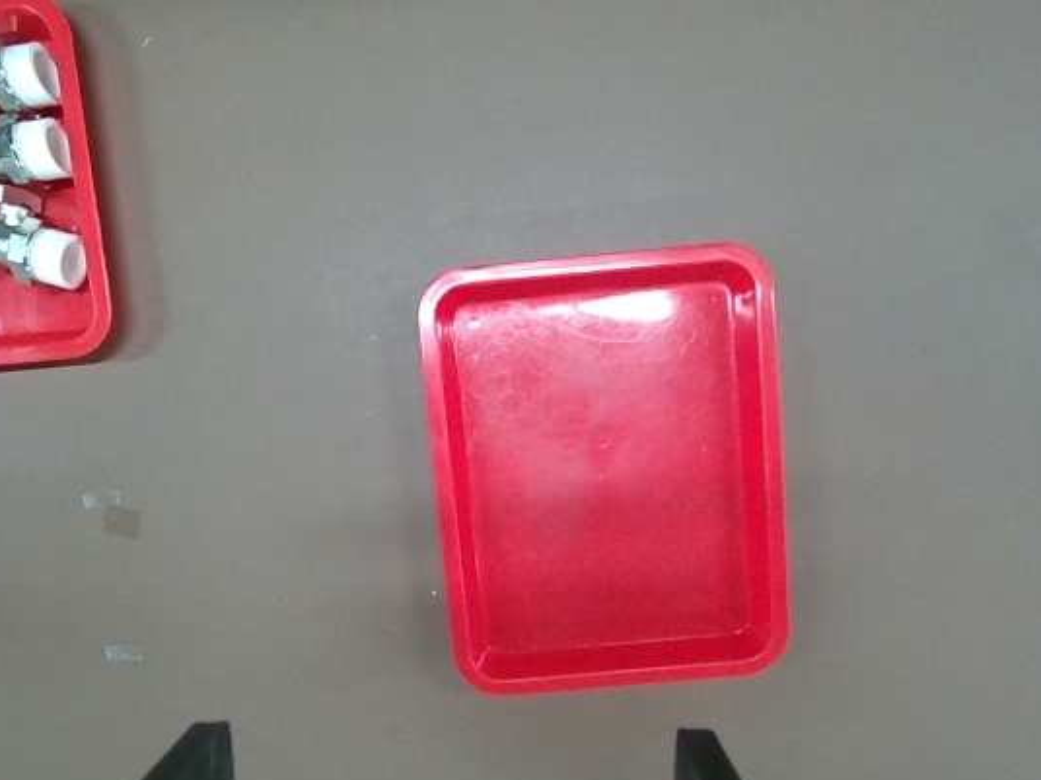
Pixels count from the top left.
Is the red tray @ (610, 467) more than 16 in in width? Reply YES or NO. NO
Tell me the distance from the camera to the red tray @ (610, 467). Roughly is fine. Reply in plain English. Roughly 24 in.
